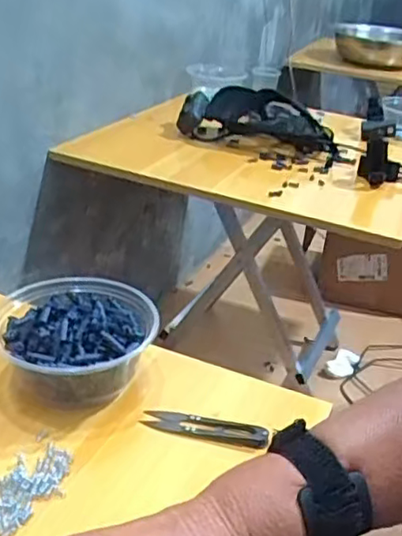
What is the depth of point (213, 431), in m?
0.486
